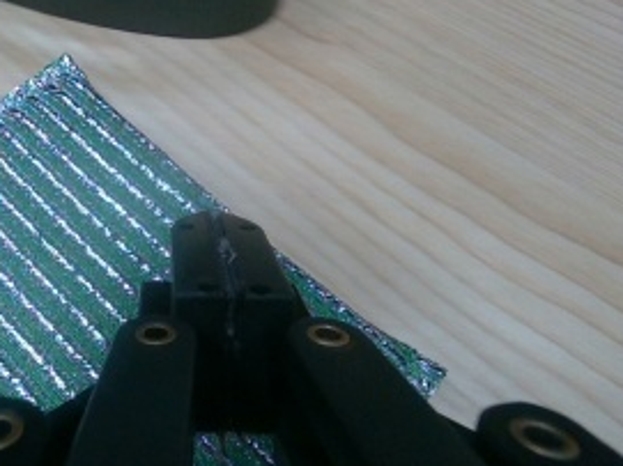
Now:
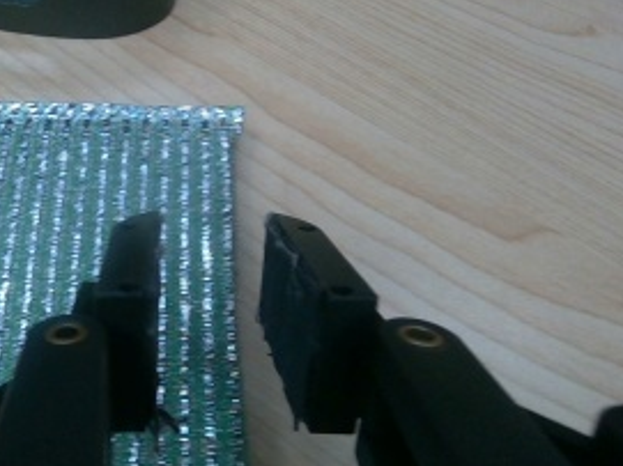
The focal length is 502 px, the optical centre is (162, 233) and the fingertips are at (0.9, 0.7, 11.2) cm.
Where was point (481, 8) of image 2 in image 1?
out of view
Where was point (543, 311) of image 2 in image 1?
out of view
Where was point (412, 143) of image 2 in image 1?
[568, 179]
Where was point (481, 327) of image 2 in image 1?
out of view
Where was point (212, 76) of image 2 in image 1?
[326, 88]
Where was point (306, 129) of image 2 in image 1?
[441, 157]
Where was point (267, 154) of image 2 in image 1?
[396, 183]
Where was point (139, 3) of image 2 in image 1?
[243, 3]
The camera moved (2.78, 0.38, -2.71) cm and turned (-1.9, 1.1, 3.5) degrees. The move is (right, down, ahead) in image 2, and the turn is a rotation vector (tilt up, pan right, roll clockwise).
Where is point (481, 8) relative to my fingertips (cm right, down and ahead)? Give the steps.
Same point in image 1: out of view, so can't triangulate
Depth ≈ 20.1 cm
Right of the camera ≈ 12.9 cm
Down from the camera ≈ -9.2 cm
Offset = (right, down, depth) - fingertips = (12.9, -9.2, 20.1) - (0.9, 0.7, 11.2) = (12.0, -9.9, 8.9) cm
Is that point where the fingertips would close? no
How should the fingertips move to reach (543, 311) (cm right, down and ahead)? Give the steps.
Same point in image 1: out of view, so can't triangulate
Depth ≈ 15.2 cm
Right of the camera ≈ 11.7 cm
Down from the camera ≈ 2.4 cm
Offset = (right, down, depth) - fingertips = (11.7, 2.4, 15.2) - (0.9, 0.7, 11.2) = (10.8, 1.7, 4.0) cm
Is that point where the fingertips would close? no
